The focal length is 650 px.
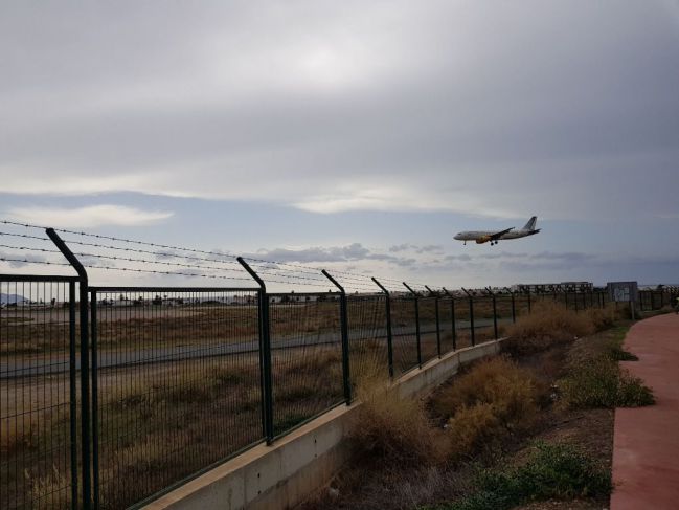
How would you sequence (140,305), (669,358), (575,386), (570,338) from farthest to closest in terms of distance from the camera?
1. (570,338)
2. (669,358)
3. (575,386)
4. (140,305)

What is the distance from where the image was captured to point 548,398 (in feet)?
44.3

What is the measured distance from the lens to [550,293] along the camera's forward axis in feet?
148

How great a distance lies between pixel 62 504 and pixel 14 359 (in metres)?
1.56

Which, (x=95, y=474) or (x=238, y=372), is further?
(x=238, y=372)

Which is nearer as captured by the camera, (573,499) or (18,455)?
(18,455)

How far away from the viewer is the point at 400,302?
47.7ft

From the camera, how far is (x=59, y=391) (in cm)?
487

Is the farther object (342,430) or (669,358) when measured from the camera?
(669,358)

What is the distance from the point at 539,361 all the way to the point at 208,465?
1572 cm

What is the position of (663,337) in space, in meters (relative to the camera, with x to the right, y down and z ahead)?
(11.73, 2.99, 23.54)

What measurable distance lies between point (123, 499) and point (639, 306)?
4758 centimetres

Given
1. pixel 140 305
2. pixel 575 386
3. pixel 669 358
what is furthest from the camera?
pixel 669 358

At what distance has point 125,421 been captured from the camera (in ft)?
18.9

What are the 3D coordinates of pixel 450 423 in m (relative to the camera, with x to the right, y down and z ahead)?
(2.00, 3.04, 11.73)

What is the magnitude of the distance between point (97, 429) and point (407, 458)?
579 cm

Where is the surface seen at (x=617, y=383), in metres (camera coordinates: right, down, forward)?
(4.93, 2.28, 11.52)

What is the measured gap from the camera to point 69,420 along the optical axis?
501 centimetres

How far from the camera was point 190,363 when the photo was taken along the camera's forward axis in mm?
6521

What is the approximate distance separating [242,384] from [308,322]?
6.09ft

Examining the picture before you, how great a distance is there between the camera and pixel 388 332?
13249 mm

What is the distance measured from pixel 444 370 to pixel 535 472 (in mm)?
10627

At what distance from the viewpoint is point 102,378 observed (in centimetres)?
541
